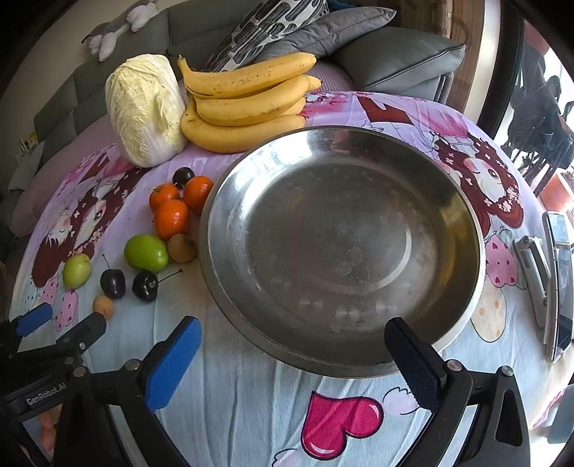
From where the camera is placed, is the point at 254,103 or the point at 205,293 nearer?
the point at 205,293

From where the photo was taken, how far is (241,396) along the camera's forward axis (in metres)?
0.12

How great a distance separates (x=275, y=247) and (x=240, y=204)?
0.172 ft

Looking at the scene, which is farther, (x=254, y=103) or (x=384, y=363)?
(x=254, y=103)

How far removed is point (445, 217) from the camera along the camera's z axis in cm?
17.2

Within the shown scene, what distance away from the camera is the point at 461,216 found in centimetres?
15.5

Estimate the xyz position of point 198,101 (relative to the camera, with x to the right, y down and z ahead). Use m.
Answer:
(-0.122, -0.201, 0.222)

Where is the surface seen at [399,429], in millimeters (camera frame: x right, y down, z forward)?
(73, 119, 100)

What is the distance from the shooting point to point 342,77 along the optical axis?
39.9 centimetres

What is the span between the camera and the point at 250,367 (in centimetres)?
13.4

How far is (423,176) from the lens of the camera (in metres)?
0.19

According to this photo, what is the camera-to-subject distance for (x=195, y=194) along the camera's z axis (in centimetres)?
19.2

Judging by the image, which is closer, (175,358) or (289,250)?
(175,358)

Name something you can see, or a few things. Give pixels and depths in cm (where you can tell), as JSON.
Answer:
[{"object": "wide steel bowl", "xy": [341, 363], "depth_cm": 11.0}, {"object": "longan", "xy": [103, 305]}, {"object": "phone", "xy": [560, 287]}]

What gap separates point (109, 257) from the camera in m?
0.20

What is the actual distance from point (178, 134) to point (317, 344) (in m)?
0.31

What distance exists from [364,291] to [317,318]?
1.62 inches

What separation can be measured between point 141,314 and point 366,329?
0.19 m
